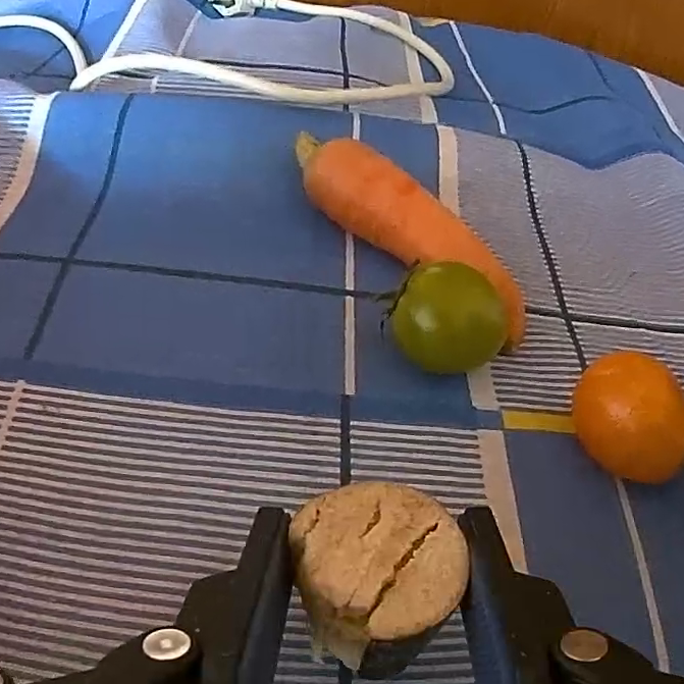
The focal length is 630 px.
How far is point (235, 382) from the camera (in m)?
0.17
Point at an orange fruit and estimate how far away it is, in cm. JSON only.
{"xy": [633, 420], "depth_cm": 15.8}
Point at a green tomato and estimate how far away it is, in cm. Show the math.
Position in the image: (446, 318)
Edge pixels: (390, 318), (507, 318)
Apparent size = 507 − 390 = 117 px
Actual size ≈ 3.4 cm
Depth = focal length × actual size ÷ apparent size = 630 × 3.4 ÷ 117 = 18.3 cm
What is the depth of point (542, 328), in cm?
20.7
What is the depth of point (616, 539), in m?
0.16
